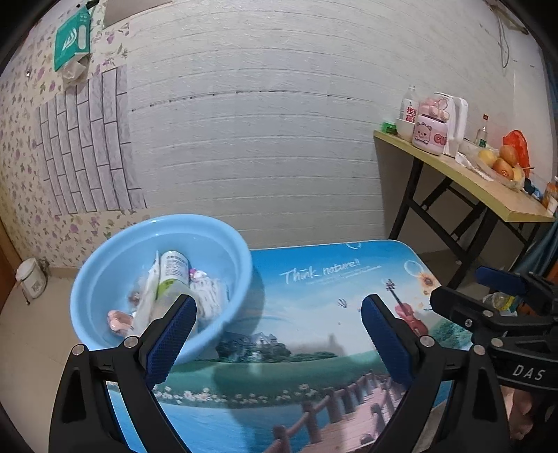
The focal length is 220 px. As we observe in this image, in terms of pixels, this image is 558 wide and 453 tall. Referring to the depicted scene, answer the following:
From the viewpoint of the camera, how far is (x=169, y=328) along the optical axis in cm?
7.7

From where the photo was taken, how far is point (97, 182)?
644mm

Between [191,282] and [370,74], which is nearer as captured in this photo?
[191,282]

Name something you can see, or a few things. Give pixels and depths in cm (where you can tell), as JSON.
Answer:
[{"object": "white packet", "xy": [213, 296], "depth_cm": 28.0}, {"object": "small table", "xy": [314, 279], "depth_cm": 35.6}, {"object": "light blue basin", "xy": [227, 250], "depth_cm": 29.5}, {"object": "wooden side table", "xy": [453, 167], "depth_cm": 38.0}, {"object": "small white bin", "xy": [31, 282]}, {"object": "pink appliance", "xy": [431, 133], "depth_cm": 42.5}]

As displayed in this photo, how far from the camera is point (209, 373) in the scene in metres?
0.214

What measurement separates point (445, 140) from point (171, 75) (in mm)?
858

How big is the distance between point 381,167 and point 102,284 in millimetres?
943

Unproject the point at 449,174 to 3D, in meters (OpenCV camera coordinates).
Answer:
(0.408, -0.148, 0.379)

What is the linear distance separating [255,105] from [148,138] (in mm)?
396

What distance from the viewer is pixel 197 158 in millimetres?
680

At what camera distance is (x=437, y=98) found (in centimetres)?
38.5

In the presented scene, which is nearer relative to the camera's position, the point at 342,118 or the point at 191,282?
the point at 191,282

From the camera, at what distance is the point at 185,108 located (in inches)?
22.32

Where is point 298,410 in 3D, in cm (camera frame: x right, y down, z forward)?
(2.2, 19.3, 18.1)

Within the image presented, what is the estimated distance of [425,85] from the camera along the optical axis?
553 mm

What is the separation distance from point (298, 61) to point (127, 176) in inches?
29.39

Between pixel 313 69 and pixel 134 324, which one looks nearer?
pixel 134 324

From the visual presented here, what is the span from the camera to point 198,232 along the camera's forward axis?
0.326 m
